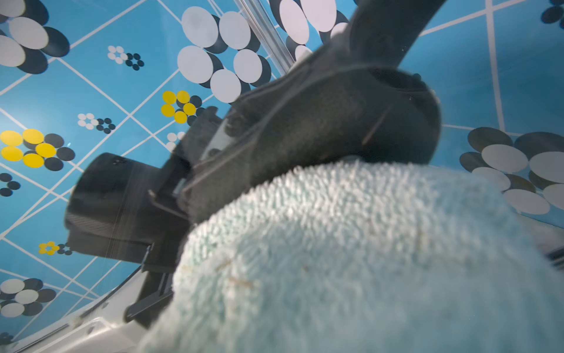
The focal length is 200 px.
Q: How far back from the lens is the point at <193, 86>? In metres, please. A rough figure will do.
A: 0.52 metres
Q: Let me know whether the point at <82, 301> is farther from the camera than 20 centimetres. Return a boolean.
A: True
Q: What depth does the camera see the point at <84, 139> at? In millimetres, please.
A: 449 millimetres
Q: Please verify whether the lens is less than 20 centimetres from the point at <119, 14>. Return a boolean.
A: False
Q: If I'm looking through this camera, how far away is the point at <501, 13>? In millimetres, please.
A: 207 millimetres
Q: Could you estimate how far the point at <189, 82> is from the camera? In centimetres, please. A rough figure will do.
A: 51 centimetres
